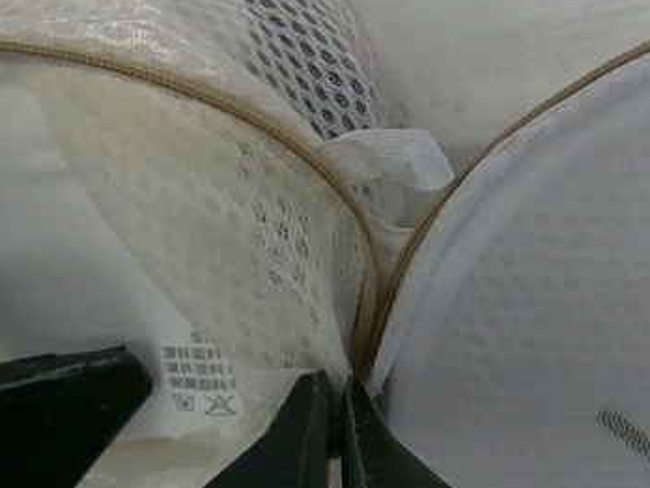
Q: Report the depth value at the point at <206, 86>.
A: 13.1 cm
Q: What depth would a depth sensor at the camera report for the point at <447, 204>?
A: 14.1 cm
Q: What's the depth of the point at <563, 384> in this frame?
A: 15.2 cm
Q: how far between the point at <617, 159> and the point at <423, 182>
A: 3.7 cm
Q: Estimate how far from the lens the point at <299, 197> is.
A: 13.9 cm
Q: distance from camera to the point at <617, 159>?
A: 13.8 cm
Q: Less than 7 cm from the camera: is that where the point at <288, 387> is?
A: no
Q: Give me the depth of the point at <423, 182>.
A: 14.6 cm
